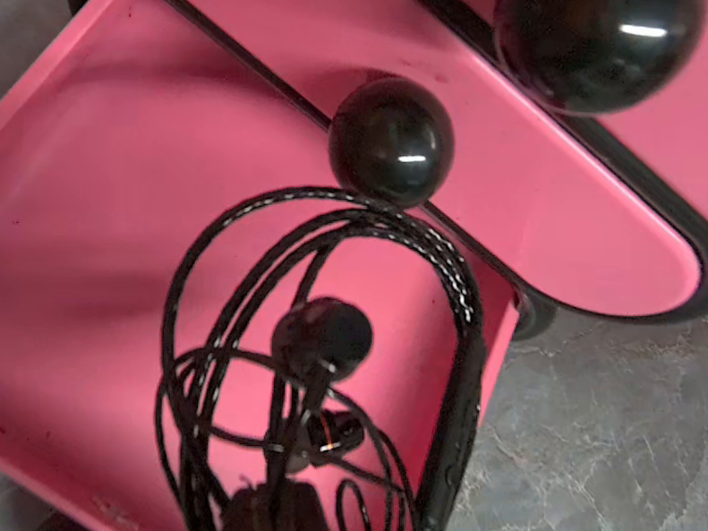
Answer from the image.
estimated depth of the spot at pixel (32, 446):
17.1 cm
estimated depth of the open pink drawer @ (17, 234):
17.5 cm
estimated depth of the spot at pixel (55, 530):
15.7 cm
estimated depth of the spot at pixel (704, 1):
9.3 cm
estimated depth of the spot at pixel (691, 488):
32.4 cm
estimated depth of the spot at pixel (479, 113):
14.6 cm
